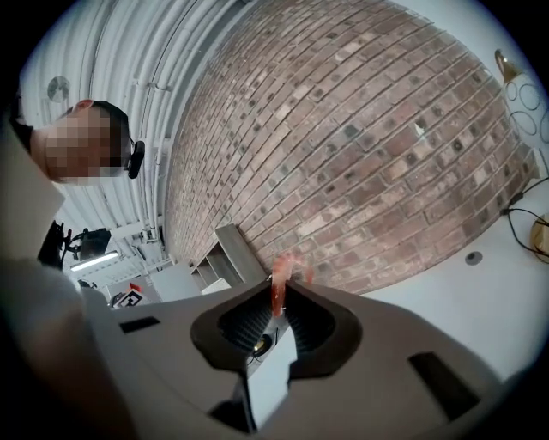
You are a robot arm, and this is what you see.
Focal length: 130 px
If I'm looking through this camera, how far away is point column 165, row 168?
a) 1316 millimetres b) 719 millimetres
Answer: a
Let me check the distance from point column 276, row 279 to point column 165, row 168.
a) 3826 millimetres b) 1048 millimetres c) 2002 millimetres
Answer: c
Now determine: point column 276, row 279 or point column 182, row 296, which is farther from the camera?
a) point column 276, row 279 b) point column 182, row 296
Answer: b
